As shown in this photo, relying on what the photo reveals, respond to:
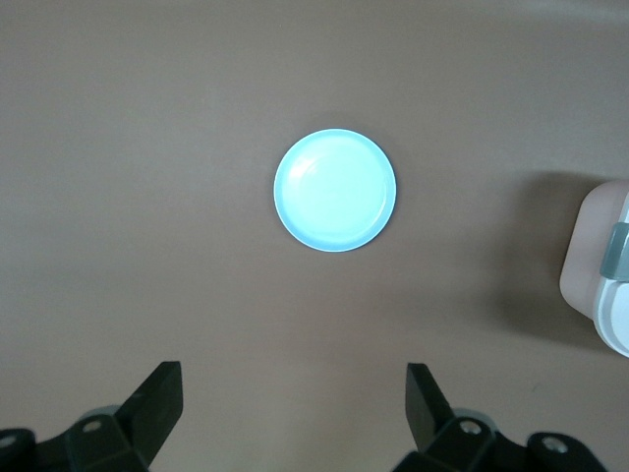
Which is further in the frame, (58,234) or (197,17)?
(58,234)

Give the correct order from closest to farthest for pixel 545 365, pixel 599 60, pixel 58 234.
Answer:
pixel 599 60 → pixel 545 365 → pixel 58 234

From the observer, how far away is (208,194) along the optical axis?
615 mm

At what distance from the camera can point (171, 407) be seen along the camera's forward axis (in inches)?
5.61

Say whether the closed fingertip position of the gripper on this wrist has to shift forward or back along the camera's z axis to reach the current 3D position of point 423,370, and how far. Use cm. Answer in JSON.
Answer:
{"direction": "back", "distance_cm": 2.0}

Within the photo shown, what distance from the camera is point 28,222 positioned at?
647 mm

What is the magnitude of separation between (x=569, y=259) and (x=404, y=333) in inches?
10.51

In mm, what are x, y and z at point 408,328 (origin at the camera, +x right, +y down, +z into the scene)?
(146, 143, 612)

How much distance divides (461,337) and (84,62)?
2.457 ft

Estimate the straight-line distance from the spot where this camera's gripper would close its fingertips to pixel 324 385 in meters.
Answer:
0.506

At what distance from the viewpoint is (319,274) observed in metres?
0.615

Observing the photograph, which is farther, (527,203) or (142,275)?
(142,275)

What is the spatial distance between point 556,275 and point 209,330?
562 millimetres

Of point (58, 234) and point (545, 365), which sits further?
point (58, 234)

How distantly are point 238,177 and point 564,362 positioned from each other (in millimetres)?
594

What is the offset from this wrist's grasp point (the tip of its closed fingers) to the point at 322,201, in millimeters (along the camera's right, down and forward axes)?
(18, -123, 430)

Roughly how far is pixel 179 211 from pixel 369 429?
48.1 centimetres

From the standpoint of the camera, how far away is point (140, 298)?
0.647 meters

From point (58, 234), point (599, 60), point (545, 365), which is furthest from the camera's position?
point (58, 234)

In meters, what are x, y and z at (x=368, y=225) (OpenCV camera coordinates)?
(0.078, -0.023, 0.591)

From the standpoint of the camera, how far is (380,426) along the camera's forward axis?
63.6 cm

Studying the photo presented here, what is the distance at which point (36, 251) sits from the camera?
2.141ft

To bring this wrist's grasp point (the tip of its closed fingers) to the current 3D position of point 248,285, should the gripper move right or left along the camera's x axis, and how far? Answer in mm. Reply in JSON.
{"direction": "left", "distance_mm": 104}

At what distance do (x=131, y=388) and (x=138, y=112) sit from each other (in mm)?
474

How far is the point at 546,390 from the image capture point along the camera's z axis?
1.984 feet

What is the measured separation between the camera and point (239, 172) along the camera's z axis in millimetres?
606

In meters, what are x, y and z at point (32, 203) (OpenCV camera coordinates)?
(-0.485, -0.063, 0.642)
